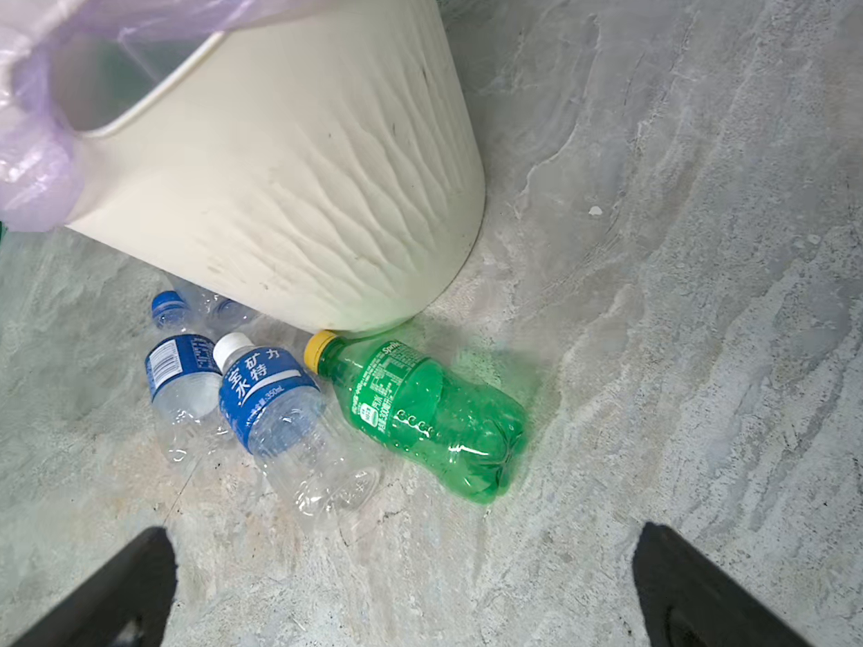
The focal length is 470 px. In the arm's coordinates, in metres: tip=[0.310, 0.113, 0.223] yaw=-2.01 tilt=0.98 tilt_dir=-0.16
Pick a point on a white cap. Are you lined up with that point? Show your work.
White cap: at (234, 343)
Going straight down, the gripper lands at: (538, 539)
Offset right in the image ≈ -0.211 m
Offset up in the image ≈ 0.133 m
Image right, in the arm's axes = (cos(yaw), sin(yaw)) = (cos(-2.01), sin(-2.01)) = (-0.425, -0.905)
Image up, in the arm's axes = (-sin(yaw), cos(yaw)) = (0.905, -0.425)
Move = offset right × image right + offset up × image up = -0.211 × (-0.425, -0.905) + 0.133 × (0.905, -0.425) = (0.210, 0.134) m
New position = tip + move = (0.310, 0.113) + (0.210, 0.134) = (0.520, 0.247) m
Length of the move = √(0.210² + 0.134²) = 0.249 m
Lined up (within 0.02 m)? 0.249 ≥ 0.02, so no
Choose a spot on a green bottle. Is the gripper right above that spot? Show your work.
Green bottle: at (455, 424)
Going straight down, the gripper lands at: (538, 539)
Offset right in the image ≈ -0.030 m
Offset up in the image ≈ 0.055 m
Image right, in the arm's axes = (cos(yaw), sin(yaw)) = (cos(-2.01), sin(-2.01)) = (-0.425, -0.905)
Image up, in the arm's axes = (-sin(yaw), cos(yaw)) = (0.905, -0.425)
Move = offset right × image right + offset up × image up = -0.030 × (-0.425, -0.905) + 0.055 × (0.905, -0.425) = (0.063, 0.004) m
New position = tip + move = (0.310, 0.113) + (0.063, 0.004) = (0.373, 0.117) m
Length of the move = √(0.063² + 0.004²) = 0.063 m
Lined up (within 0.02 m)? 0.063 ≥ 0.02, so no
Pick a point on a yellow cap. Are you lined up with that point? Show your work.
Yellow cap: at (321, 337)
Going straight down, the gripper lands at: (538, 539)
Offset right in the image ≈ -0.130 m
Offset up in the image ≈ 0.124 m
Image right, in the arm's axes = (cos(yaw), sin(yaw)) = (cos(-2.01), sin(-2.01)) = (-0.425, -0.905)
Image up, in the arm's axes = (-sin(yaw), cos(yaw)) = (0.905, -0.425)
Move = offset right × image right + offset up × image up = -0.130 × (-0.425, -0.905) + 0.124 × (0.905, -0.425) = (0.167, 0.065) m
New position = tip + move = (0.310, 0.113) + (0.167, 0.065) = (0.477, 0.178) m
Length of the move = √(0.167² + 0.065²) = 0.179 m
Lined up (within 0.02 m)? 0.179 ≥ 0.02, so no
